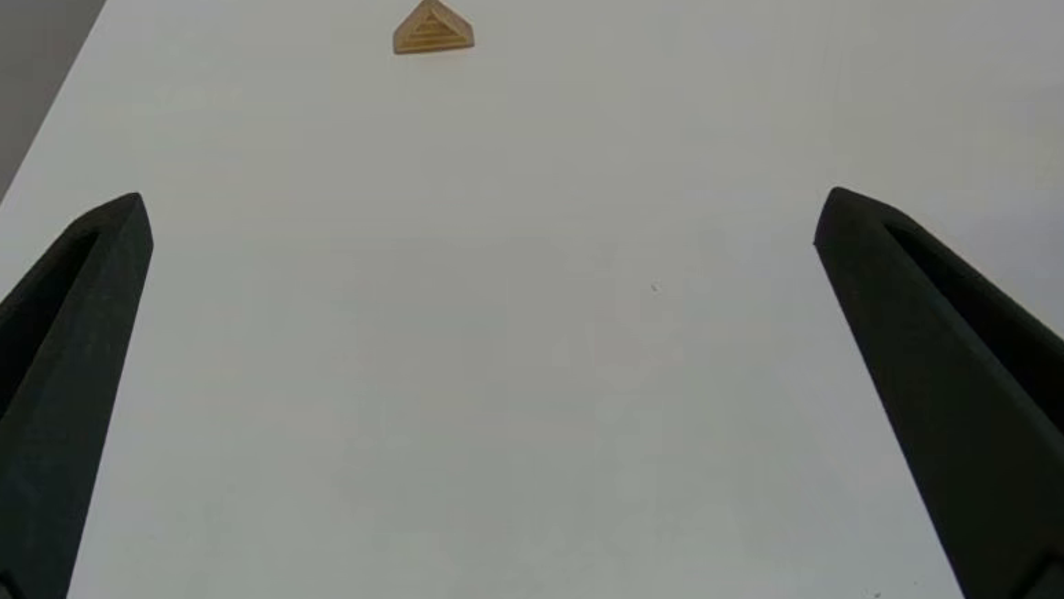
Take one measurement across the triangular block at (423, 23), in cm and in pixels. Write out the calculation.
Real size ≈ 3.9 cm
Opposite edges: (398, 26), (464, 20)
Size in pixels = √((464 − 398)² + (26 − 20)²) = 66 px
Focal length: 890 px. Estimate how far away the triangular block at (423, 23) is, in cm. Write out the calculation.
Distance = focal length × real size ÷ size in pixels = 890 × 3.9 ÷ 66 = 52.6 cm
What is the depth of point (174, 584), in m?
0.305
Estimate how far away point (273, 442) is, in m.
0.344
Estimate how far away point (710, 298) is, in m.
0.376
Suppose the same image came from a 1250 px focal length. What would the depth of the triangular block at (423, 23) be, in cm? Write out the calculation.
Distance = focal length × real size ÷ size in pixels = 1250 × 3.9 ÷ 66 = 73.9 cm
